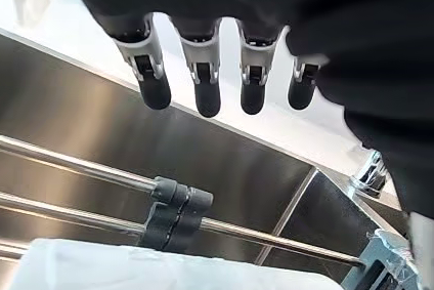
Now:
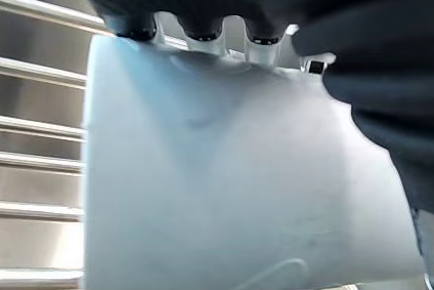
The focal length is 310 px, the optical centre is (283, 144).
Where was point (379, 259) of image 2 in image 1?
out of view
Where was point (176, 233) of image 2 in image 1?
out of view
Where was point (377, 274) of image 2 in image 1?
out of view
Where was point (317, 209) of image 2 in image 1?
out of view
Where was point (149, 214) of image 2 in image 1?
out of view
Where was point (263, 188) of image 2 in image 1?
out of view
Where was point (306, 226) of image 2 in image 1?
out of view
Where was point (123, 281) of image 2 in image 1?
out of view
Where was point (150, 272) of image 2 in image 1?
out of view
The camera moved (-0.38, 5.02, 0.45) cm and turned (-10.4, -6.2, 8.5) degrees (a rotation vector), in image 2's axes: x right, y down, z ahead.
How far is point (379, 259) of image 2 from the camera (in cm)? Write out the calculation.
In image 1: out of view, so can't triangulate
Depth ≈ 11.1 cm
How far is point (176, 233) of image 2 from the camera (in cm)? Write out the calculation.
In image 1: out of view, so can't triangulate
Depth ≈ 8.6 cm
